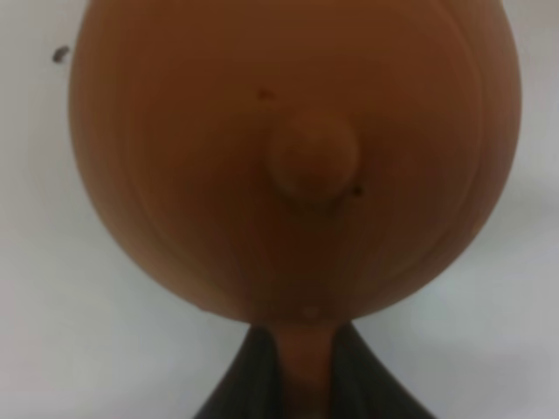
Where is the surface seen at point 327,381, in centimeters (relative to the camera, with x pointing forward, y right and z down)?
(10.4, 1.0, 3.3)

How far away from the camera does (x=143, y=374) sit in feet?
0.50

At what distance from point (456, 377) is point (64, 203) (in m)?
0.14

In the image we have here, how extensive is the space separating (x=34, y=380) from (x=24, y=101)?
74mm

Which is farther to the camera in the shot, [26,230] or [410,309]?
[410,309]

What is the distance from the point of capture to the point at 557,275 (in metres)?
0.20

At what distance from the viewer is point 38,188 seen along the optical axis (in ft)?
0.44

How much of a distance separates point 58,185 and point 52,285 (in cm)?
2.7

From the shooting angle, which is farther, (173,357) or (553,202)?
(553,202)

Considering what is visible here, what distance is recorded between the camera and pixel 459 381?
19.0cm

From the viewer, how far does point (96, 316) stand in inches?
5.73

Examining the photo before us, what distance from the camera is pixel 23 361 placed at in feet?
0.47

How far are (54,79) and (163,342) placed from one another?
7.7 cm

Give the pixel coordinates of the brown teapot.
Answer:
(297, 148)

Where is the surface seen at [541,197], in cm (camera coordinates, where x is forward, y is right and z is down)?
(18.5, 9.2, -0.5)

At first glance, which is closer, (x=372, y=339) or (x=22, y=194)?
(x=22, y=194)

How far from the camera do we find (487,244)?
18.2cm

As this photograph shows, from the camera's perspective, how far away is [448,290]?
181mm
